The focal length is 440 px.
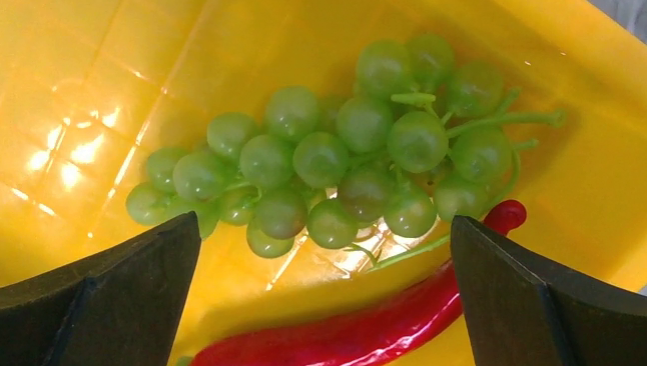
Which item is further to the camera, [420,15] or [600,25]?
[420,15]

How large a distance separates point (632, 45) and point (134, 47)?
0.538ft

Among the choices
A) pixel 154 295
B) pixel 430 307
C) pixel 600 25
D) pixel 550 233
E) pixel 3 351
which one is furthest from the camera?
pixel 430 307

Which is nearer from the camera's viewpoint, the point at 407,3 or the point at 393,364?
the point at 407,3

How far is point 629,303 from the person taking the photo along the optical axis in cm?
7.0

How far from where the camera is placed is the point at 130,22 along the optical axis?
0.547 ft

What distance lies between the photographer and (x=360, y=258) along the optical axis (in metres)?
0.187

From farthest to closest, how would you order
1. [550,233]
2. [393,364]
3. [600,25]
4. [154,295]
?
[393,364] > [550,233] > [154,295] > [600,25]

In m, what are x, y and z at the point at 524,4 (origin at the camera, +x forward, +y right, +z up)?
(0.097, 0.046, 0.041)

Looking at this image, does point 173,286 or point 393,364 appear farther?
point 393,364

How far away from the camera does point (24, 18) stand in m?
0.171

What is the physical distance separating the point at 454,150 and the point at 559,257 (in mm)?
47

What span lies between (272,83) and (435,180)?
0.073 m

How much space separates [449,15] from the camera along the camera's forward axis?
149 mm

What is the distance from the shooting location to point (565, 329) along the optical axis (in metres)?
0.072

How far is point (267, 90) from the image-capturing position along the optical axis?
0.169 metres

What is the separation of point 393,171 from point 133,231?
123mm

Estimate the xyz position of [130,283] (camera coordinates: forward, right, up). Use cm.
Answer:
(10.3, -4.5, -2.3)

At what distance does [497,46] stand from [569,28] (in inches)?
2.12

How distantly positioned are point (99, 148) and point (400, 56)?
133mm

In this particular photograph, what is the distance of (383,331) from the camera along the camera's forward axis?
0.172 meters

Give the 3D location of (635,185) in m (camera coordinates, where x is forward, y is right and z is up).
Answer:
(0.119, 0.089, -0.001)

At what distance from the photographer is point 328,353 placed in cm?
17.6
